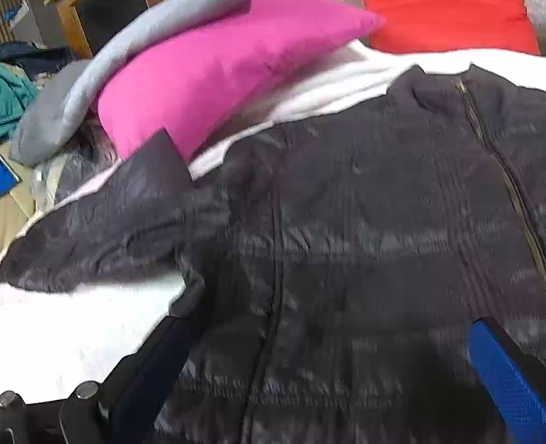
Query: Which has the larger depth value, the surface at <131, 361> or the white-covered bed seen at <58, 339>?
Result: white-covered bed seen at <58, 339>
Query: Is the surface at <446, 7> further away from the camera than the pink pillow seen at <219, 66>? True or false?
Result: true
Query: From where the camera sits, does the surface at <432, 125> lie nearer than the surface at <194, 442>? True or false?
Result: false
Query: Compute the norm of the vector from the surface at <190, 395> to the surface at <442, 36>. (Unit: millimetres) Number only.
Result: 702
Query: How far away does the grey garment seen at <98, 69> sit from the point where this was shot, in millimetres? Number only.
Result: 396
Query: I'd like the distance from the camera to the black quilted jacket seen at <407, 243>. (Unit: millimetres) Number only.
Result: 191
